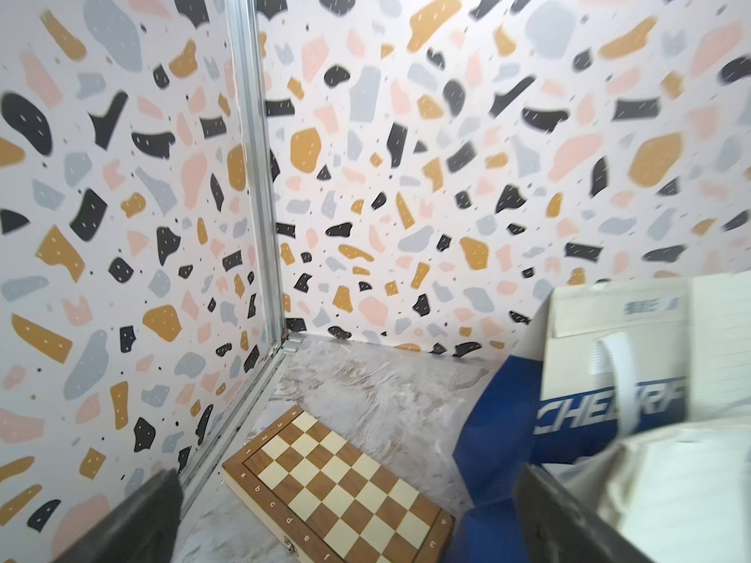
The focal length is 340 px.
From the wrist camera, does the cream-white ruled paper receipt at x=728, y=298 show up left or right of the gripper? Right.
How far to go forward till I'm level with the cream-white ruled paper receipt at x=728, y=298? 16.9 centimetres.
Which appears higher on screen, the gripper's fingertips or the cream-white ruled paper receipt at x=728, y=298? The cream-white ruled paper receipt at x=728, y=298.
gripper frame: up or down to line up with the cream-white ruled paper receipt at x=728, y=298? Down.
